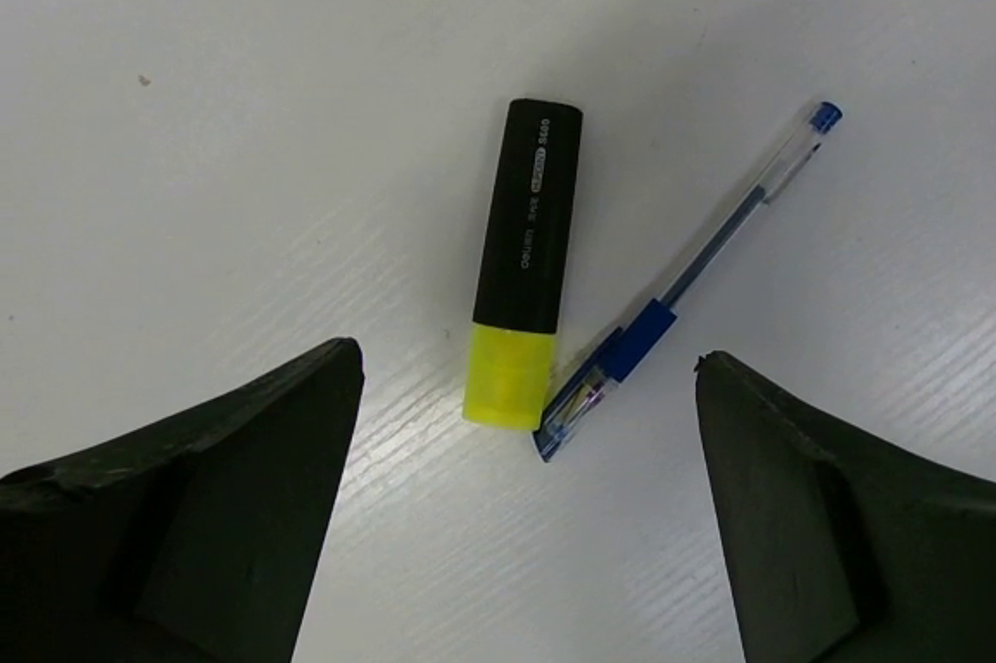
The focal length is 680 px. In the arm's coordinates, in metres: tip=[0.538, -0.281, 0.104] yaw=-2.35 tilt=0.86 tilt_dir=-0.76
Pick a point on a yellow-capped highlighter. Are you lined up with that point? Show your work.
Yellow-capped highlighter: at (515, 316)
Going straight down, the gripper lands at: (539, 331)
Error right in the picture ≈ -0.008 m
Error up in the picture ≈ 0.005 m
Picture right, in the arm's axes = (cos(yaw), sin(yaw)) = (cos(-2.35), sin(-2.35)) = (-0.703, -0.711)
Picture up, in the arm's axes = (-sin(yaw), cos(yaw)) = (0.711, -0.703)
Move = error right × picture right + error up × picture up = -0.008 × (-0.703, -0.711) + 0.005 × (0.711, -0.703) = (0.009, 0.002) m
Target = tip + move = (0.538, -0.281) + (0.009, 0.002) = (0.547, -0.279) m
Distance to move = √(0.009² + 0.002²) = 0.009 m
Lined up (within 0.02 m)? 0.009 < 0.02, so yes
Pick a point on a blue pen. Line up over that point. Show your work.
Blue pen: at (627, 346)
Going straight down, the gripper lands at: (539, 331)
Error right in the picture ≈ 0.028 m
Error up in the picture ≈ -0.004 m
Picture right, in the arm's axes = (cos(yaw), sin(yaw)) = (cos(-2.35), sin(-2.35)) = (-0.703, -0.711)
Picture up, in the arm's axes = (-sin(yaw), cos(yaw)) = (0.711, -0.703)
Move = error right × picture right + error up × picture up = 0.028 × (-0.703, -0.711) + (-0.004) × (0.711, -0.703) = (-0.023, -0.017) m
Target = tip + move = (0.538, -0.281) + (-0.023, -0.017) = (0.515, -0.298) m
Distance to move = √((-0.023)² + (-0.017)²) = 0.029 m
Already lined up (within 0.02 m)? 0.029 ≥ 0.02, so no
